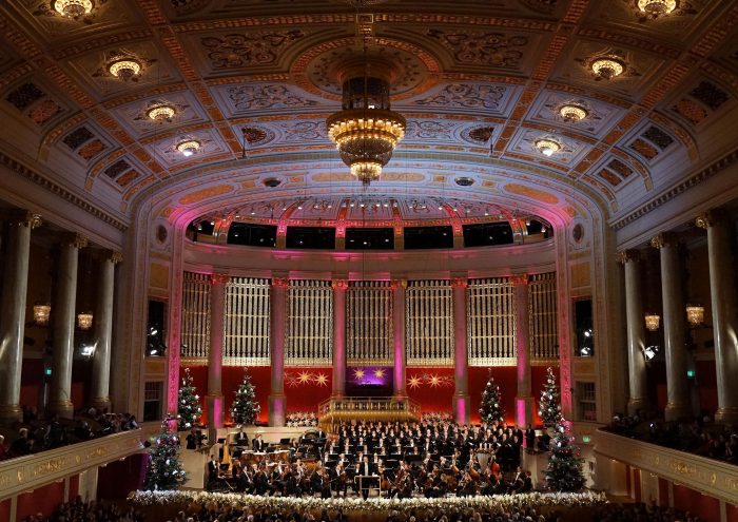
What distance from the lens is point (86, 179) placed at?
19781 millimetres

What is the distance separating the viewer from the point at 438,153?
2103 cm

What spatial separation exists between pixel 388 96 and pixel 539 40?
3.67 metres

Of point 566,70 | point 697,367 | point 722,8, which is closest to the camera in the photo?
point 722,8

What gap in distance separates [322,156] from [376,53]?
23.9 ft

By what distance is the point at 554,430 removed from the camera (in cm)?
2239

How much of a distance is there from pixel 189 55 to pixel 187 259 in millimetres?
16365

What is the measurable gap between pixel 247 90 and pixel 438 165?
785 centimetres

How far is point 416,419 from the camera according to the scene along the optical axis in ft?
97.5

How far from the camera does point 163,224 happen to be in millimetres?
25812

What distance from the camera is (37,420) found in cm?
1769

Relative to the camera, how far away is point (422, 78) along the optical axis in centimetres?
1543

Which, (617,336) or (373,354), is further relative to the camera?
(373,354)

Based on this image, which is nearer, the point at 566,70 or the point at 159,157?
the point at 566,70

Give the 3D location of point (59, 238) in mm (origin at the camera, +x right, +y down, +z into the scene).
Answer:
(-9364, -670, 20672)

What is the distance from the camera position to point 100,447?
60.6 feet

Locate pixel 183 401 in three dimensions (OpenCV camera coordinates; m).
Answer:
(-6.92, 5.24, 25.55)

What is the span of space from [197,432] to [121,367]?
351 cm

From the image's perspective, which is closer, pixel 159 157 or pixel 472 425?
pixel 159 157

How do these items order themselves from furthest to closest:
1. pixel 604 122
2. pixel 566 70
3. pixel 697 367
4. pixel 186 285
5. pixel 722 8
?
pixel 186 285
pixel 697 367
pixel 604 122
pixel 566 70
pixel 722 8

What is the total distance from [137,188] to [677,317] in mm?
17249

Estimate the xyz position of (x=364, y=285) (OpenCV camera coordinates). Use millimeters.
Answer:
(-225, 1150, 32406)

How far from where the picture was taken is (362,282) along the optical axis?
107 feet
